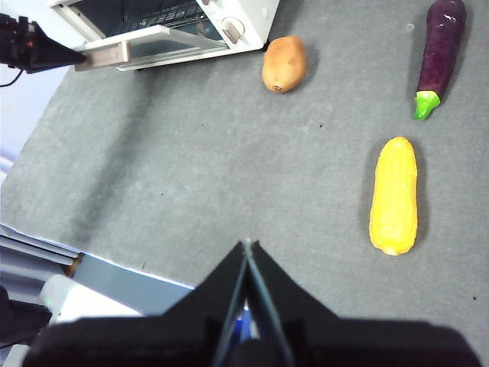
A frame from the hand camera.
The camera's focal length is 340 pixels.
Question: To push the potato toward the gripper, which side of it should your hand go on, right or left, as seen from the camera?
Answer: Right

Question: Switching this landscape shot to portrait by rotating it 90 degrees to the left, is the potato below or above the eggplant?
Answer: Below

